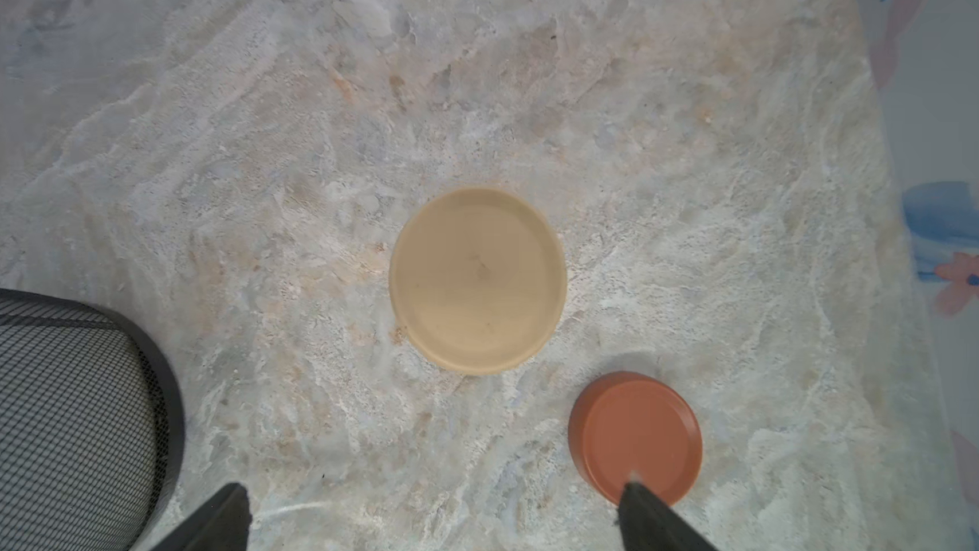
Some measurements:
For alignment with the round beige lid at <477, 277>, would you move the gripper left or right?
right
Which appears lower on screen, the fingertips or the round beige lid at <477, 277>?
the fingertips
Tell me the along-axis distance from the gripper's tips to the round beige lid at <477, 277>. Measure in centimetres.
9.5 cm
